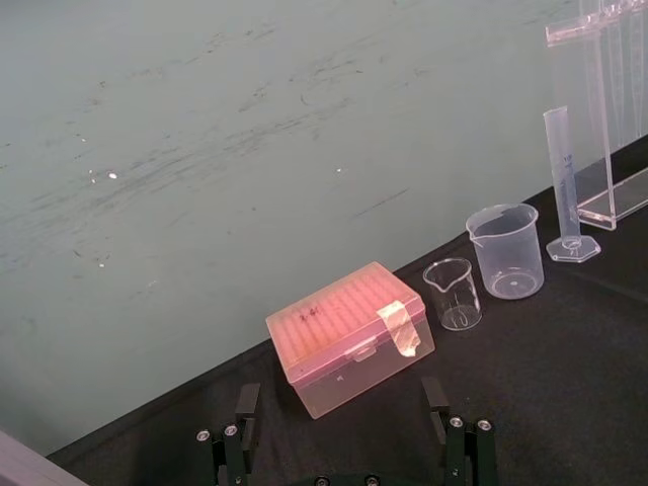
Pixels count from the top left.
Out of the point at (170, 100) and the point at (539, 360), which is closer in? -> the point at (539, 360)
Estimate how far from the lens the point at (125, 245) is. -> 600mm
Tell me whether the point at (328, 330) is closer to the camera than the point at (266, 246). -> yep
